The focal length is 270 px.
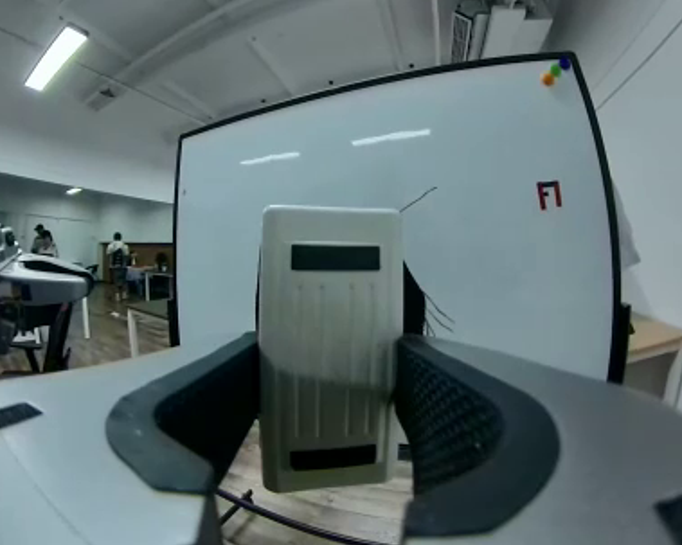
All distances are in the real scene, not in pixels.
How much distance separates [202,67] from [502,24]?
3498 mm

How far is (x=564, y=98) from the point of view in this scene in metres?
0.432

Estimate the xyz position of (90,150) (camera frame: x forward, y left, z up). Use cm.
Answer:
(328.4, 433.4, 186.2)

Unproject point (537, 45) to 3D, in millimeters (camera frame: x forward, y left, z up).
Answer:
(1530, -1753, 1805)

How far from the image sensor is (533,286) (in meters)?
0.513

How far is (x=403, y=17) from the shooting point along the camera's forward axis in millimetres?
2015

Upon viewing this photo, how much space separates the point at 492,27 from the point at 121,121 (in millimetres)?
5777

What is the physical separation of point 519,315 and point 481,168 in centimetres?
31.9

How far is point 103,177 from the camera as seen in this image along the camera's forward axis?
145.07 inches

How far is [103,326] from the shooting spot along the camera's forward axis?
152.23 inches

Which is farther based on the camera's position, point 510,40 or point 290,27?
point 290,27

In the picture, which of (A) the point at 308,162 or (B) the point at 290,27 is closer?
(A) the point at 308,162

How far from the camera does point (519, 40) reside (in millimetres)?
1506

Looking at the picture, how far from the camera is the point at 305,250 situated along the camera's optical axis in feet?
0.312

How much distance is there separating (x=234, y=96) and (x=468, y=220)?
435.7 centimetres

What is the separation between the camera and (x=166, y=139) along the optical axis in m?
4.541

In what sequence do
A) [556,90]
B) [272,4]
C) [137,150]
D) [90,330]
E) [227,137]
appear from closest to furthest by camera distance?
[556,90], [227,137], [272,4], [90,330], [137,150]
